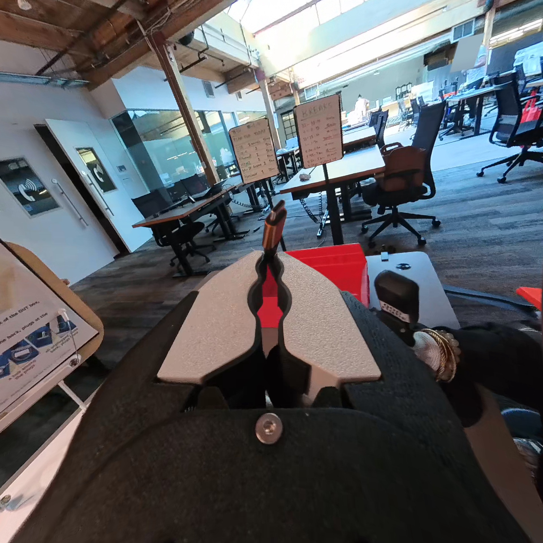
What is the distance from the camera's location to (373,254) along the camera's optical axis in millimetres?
2056

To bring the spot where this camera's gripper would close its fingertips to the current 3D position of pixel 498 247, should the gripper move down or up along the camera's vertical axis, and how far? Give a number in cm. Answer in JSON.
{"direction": "up", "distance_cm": 16.7}

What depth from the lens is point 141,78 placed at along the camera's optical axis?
4726 millimetres

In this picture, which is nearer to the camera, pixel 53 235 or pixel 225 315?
pixel 225 315

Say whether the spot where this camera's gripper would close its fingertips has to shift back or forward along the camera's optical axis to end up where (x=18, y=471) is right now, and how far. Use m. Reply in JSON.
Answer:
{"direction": "forward", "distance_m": 0.266}

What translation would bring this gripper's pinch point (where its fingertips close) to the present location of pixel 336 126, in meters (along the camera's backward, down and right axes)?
(-1.125, -0.797, 0.365)

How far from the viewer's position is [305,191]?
5.903 ft

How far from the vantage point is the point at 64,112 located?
3974mm

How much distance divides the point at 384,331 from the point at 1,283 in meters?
0.520

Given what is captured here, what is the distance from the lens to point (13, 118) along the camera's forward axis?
3.408m

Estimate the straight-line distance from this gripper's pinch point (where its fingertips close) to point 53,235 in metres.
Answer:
5.092

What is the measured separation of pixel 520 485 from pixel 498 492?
0.024 m

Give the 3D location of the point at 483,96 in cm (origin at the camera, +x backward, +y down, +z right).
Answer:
(-411.1, -315.2, 383.0)

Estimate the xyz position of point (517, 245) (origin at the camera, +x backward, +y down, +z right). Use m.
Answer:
(-1.621, -0.182, 1.750)

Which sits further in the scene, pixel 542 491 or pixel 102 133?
pixel 102 133

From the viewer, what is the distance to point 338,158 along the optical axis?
4.462 feet

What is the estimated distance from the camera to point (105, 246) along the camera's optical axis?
4.421m

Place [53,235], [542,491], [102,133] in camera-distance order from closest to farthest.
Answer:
1. [542,491]
2. [53,235]
3. [102,133]

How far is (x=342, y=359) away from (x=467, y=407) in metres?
0.360

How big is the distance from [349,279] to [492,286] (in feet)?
4.541

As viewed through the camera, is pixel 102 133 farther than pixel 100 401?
Yes

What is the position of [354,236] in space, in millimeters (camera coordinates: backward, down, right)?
(-2456, -383, 898)

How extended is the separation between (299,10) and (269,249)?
23.437 ft

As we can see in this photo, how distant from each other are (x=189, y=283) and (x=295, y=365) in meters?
2.730

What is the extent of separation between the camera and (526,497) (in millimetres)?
229

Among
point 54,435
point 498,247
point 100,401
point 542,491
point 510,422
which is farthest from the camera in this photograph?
point 498,247

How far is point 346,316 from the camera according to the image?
0.272 feet
